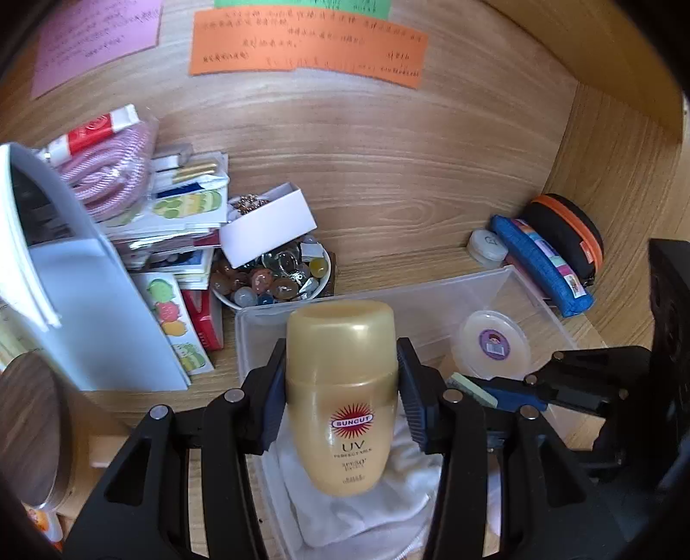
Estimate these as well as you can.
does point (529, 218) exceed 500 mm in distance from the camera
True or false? False
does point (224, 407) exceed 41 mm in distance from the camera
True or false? True
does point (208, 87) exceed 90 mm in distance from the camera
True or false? True
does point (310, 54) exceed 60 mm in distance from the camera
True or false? True
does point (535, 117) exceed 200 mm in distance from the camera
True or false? True
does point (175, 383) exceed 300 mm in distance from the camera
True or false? False
